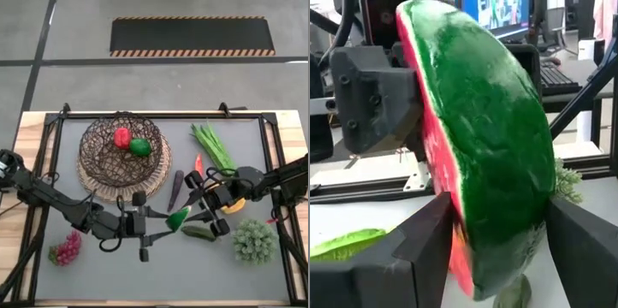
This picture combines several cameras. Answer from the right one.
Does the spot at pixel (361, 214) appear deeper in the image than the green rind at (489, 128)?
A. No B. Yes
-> B.
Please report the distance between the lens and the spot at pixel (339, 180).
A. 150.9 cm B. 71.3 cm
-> B.
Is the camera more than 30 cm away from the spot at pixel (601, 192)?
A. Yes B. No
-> A.
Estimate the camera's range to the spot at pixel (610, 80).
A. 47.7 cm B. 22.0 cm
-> A.
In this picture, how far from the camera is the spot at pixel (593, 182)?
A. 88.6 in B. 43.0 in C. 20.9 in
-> C.
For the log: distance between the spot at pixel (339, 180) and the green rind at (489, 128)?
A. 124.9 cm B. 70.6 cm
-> B.
